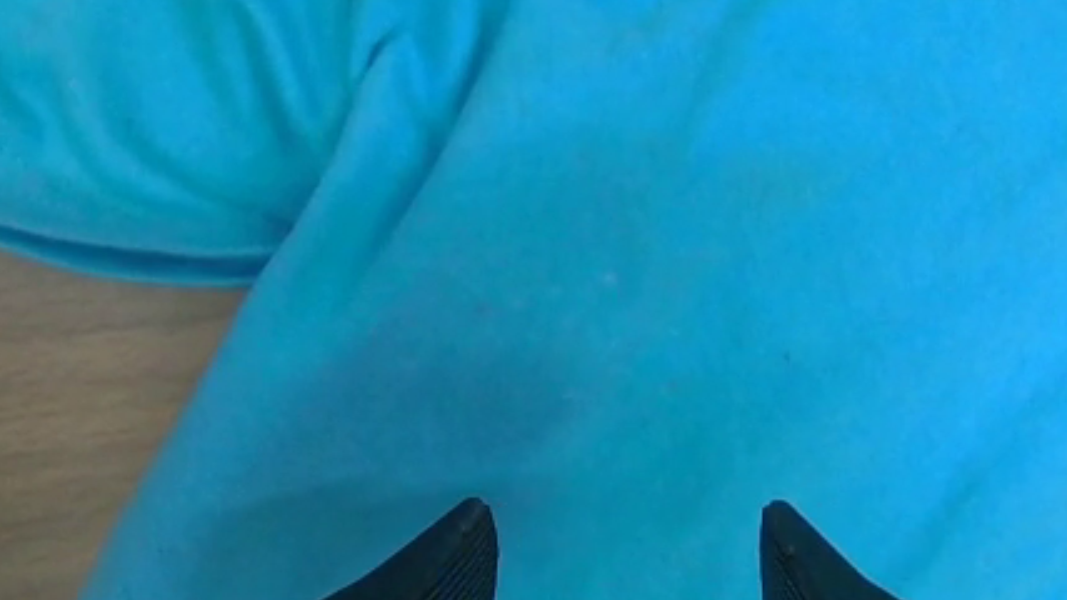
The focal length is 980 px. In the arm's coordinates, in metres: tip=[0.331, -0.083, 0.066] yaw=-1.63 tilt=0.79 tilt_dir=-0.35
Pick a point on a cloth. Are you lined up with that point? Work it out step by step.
Cloth: pixel (858, 163)
Going straight down, the gripper lands at: (563, 461)
Error right in the image ~ 0.063 m
Error up in the image ~ 0.060 m
Image right, in the arm's axes = (cos(yaw), sin(yaw)) = (cos(-1.63), sin(-1.63)) = (-0.059, -0.998)
Image up, in the arm's axes = (-sin(yaw), cos(yaw)) = (0.998, -0.059)
Move = error right * image right + error up * image up = 0.063 * (-0.059, -0.998) + 0.060 * (0.998, -0.059) = (0.056, -0.066) m
Goal = tip + move = (0.331, -0.083) + (0.056, -0.066) = (0.387, -0.149) m
Length of the move = sqrt(0.056**2 + (-0.066)**2) = 0.087 m
Lined up (within 0.02 m)? 0.087 >= 0.02, so no
